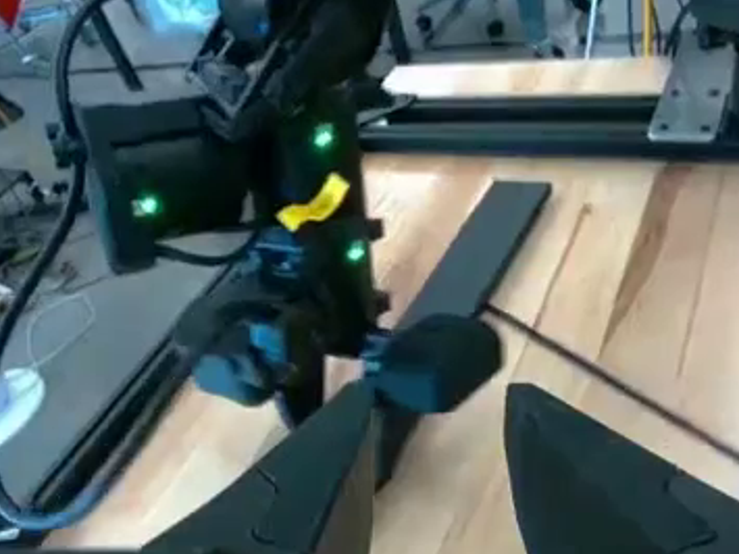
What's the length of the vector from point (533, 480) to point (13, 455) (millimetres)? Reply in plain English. Measured in 3D, the distance from point (533, 480) to point (13, 455) is 2153 mm.
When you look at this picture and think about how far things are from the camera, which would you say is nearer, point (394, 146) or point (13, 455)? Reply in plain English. Of point (394, 146) and point (13, 455), nearest the camera position is point (394, 146).
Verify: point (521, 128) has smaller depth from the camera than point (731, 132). No.
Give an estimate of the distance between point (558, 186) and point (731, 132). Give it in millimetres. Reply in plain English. The estimated distance from point (731, 132) to point (558, 186) is 132 mm.
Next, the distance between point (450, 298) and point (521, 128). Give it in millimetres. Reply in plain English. The Euclidean distance from point (450, 298) to point (521, 128) measures 204 mm.
